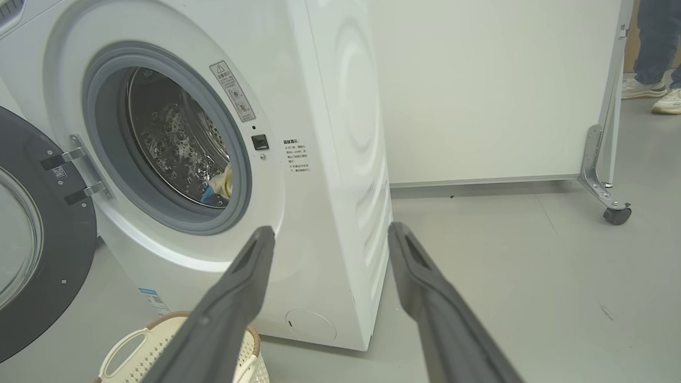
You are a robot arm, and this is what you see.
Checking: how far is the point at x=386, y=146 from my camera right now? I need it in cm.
102.9 centimetres
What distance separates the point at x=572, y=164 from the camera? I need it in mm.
943 millimetres
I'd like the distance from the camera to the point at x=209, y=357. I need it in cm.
6.3 centimetres
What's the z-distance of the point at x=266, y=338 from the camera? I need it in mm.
675 millimetres
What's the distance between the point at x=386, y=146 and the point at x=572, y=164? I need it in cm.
60.2 centimetres
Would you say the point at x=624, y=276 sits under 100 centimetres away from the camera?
yep
